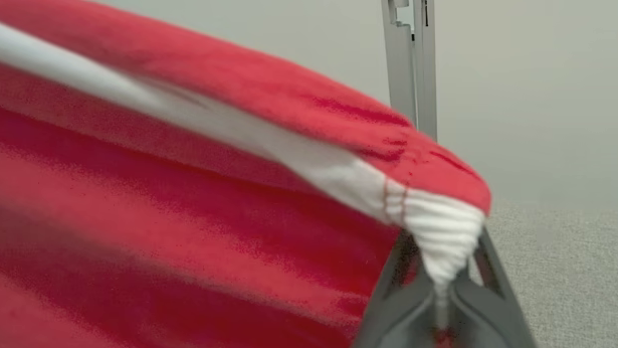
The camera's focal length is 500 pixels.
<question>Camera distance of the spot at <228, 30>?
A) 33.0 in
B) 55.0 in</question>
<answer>A) 33.0 in</answer>
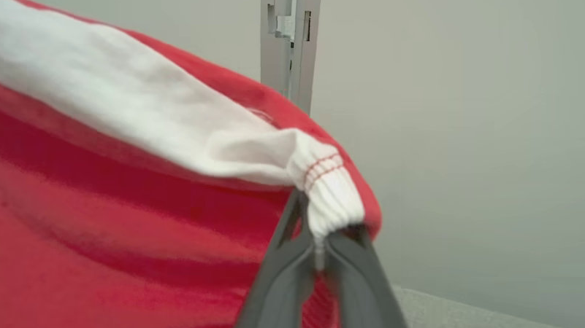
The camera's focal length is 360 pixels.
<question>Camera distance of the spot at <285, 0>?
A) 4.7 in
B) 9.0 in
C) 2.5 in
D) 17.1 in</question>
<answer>D) 17.1 in</answer>
